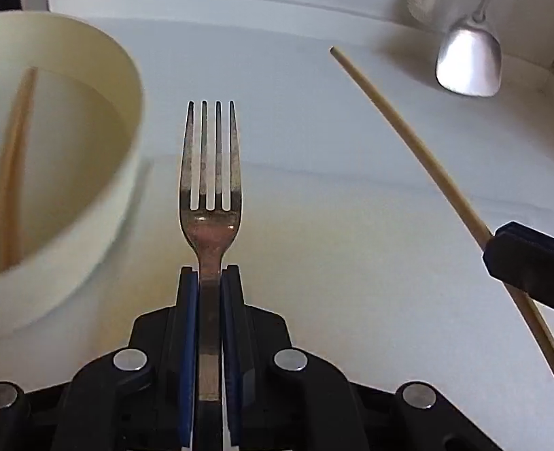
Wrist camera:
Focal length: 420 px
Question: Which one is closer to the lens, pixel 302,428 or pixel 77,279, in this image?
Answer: Pixel 302,428.

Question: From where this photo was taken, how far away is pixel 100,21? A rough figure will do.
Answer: 0.42 m.

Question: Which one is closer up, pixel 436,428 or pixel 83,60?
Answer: Pixel 436,428.

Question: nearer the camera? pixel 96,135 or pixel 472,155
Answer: Pixel 96,135.

